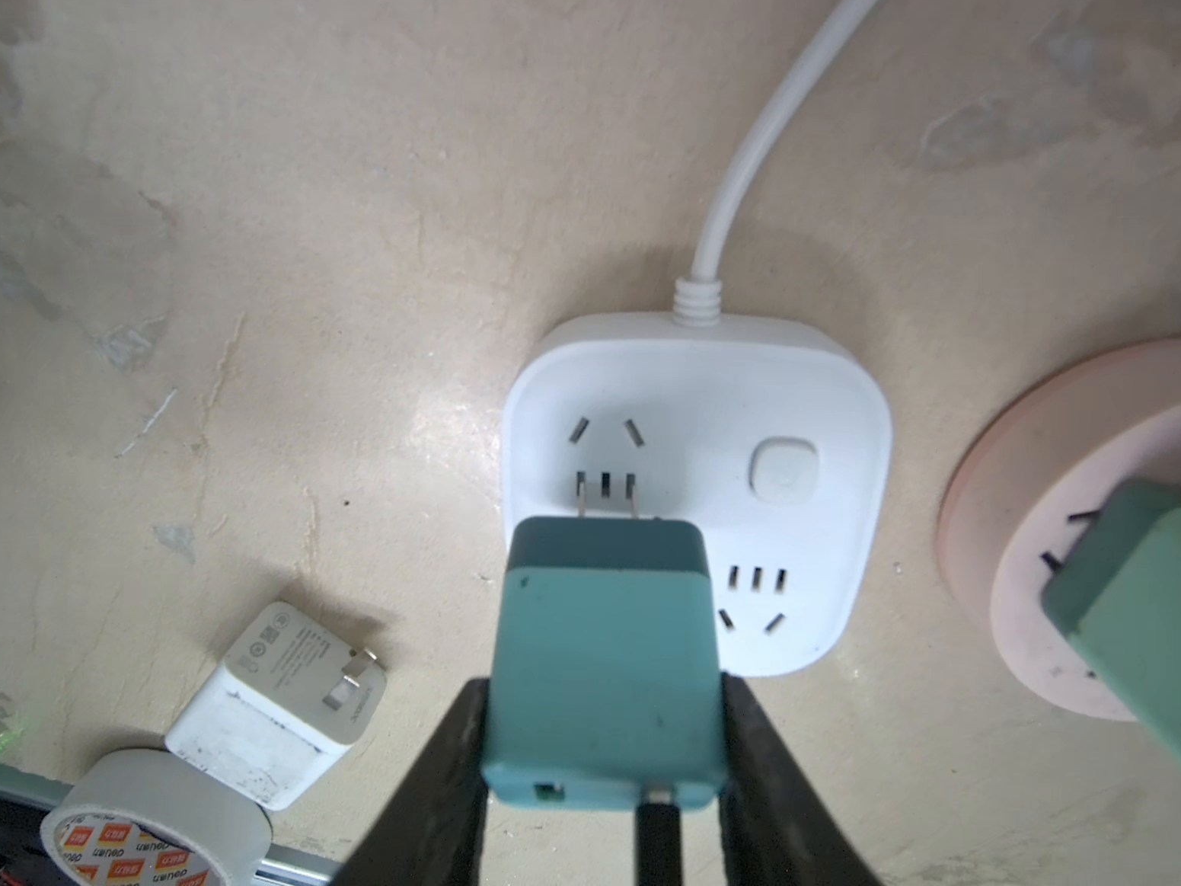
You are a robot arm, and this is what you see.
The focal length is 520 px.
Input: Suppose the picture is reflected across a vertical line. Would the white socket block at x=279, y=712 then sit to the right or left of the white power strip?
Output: right
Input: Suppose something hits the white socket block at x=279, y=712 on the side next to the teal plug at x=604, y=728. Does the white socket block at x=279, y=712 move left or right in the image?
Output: left
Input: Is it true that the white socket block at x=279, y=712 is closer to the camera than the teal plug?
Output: no
